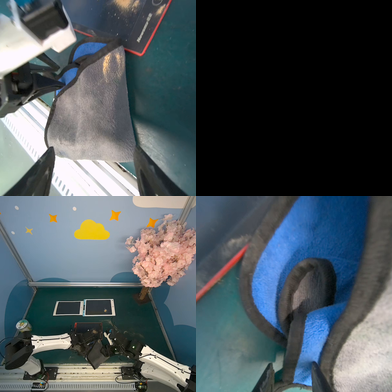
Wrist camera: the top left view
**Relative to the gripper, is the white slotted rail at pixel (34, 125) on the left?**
Yes

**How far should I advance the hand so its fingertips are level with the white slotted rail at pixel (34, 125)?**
Approx. 145 mm

